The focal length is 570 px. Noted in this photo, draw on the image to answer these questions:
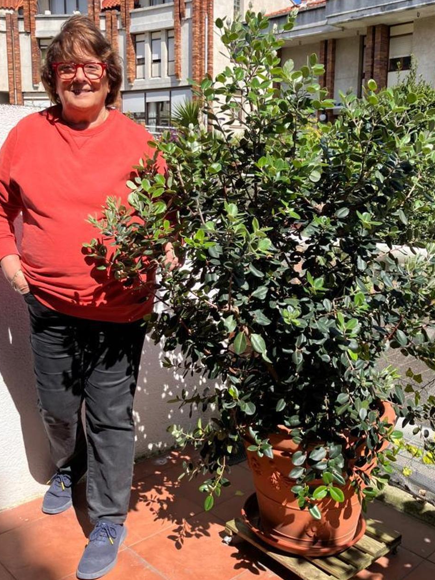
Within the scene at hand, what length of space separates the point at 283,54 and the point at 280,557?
26.0 metres

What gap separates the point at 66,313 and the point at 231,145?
941 mm

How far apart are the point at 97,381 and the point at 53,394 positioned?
0.67 feet

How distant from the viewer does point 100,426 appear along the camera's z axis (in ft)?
8.11

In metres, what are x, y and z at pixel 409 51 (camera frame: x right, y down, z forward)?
(7.07, -8.78, 20.66)

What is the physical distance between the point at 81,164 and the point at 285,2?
3117 cm

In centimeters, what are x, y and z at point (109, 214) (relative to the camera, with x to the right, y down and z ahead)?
(-38, -26, 199)

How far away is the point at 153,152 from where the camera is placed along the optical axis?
2337 millimetres

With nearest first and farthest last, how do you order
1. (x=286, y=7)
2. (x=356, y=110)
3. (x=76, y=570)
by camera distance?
(x=356, y=110), (x=76, y=570), (x=286, y=7)

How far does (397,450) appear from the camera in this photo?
2.14m

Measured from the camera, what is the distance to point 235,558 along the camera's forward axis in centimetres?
247

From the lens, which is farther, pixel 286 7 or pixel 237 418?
pixel 286 7

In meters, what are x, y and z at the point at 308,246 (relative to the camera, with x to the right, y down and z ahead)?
(0.36, -0.18, 2.27)

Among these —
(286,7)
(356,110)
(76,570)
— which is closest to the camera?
(356,110)

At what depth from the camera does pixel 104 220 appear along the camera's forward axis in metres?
2.06

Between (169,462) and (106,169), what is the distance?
1807 millimetres

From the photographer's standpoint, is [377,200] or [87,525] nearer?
[377,200]

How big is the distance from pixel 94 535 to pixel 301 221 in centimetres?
156

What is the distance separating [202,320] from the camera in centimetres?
222

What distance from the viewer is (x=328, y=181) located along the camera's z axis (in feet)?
6.72

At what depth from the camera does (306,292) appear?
2007mm

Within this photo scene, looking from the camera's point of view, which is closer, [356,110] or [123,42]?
[356,110]

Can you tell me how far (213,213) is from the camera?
207 centimetres
